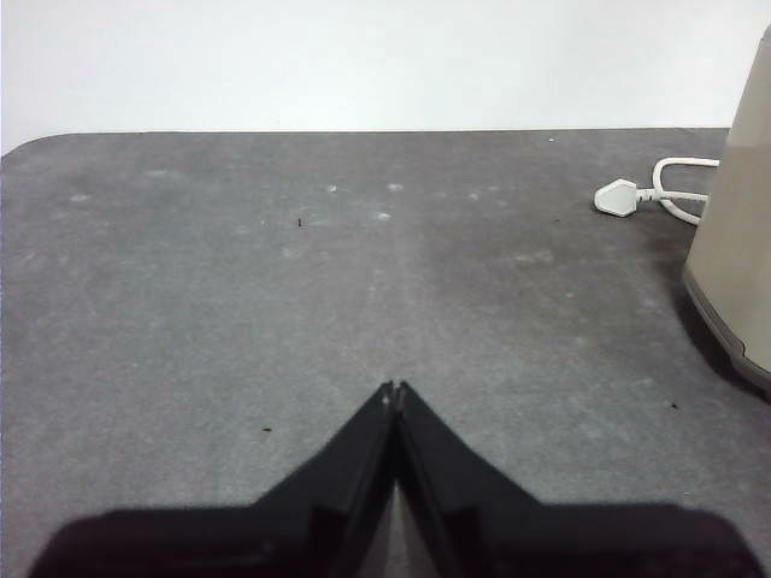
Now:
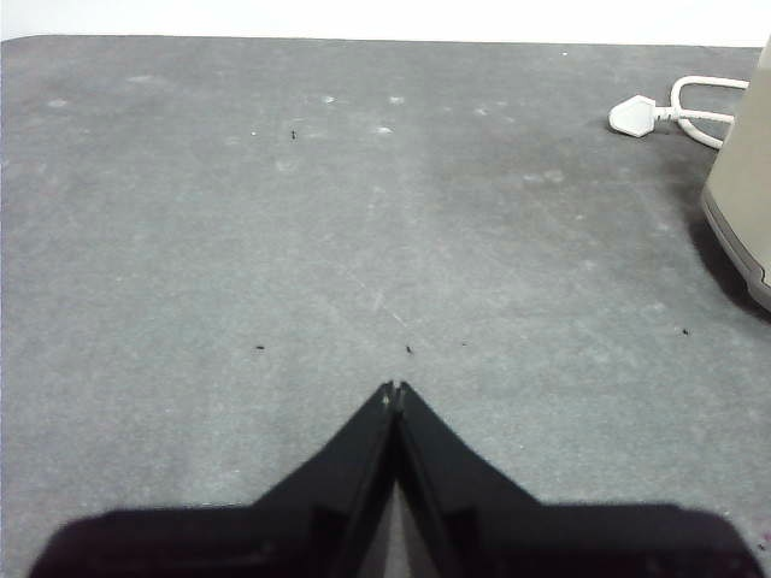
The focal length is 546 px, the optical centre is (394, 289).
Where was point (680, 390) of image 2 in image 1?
[671, 464]
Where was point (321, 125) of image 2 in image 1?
[325, 213]
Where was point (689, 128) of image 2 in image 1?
[671, 207]
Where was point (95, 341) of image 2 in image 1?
[111, 427]
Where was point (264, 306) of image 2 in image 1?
[271, 388]
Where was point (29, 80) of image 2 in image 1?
[53, 176]
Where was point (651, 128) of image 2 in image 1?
[634, 208]
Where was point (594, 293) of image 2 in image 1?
[586, 369]
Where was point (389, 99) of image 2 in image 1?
[389, 186]
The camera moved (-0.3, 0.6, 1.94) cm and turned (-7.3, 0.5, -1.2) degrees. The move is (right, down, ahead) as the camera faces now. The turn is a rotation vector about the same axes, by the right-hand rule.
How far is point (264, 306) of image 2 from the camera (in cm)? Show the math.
Same point in image 1: (271, 388)
Lens distortion: small
Corrected for the turn = (271, 388) rotated by (7.3, -0.5, 1.2) degrees = (266, 315)
Parallax in y = 315 − 306 = 9 px, too small to triangulate
Estimated depth ≈ 28.9 cm
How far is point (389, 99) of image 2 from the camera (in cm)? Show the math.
Same point in image 1: (389, 186)
Lens distortion: small
Corrected for the turn = (389, 186) rotated by (7.3, -0.5, 1.2) degrees = (387, 112)
Parallax in y = 112 − 99 = 13 px
Pixels from centre = 112 − 289 = -177 px
Depth = (focal length × move down − pixels from centre × move ahead) ÷ parallax = (546 × 0.6 − (-177) × 1.94) ÷ 13 = (327.6 − (-343.38)) ÷ 13 = 670.98 ÷ 13 = 51.6 cm
